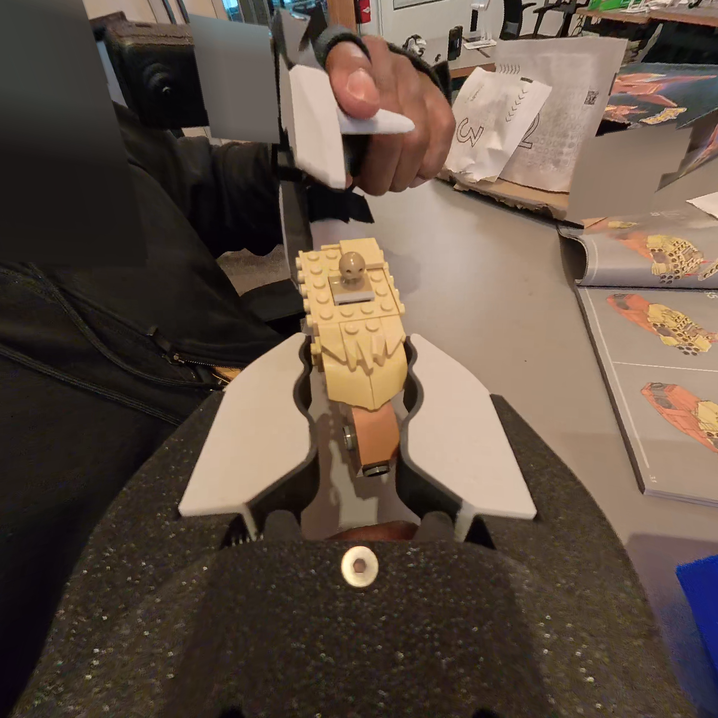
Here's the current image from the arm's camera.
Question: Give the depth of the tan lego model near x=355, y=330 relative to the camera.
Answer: 111 mm

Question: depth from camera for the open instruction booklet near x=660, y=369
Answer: 219 mm

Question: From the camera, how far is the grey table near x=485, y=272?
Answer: 321 mm

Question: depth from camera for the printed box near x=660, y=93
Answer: 380 mm

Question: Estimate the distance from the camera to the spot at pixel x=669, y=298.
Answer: 258 mm

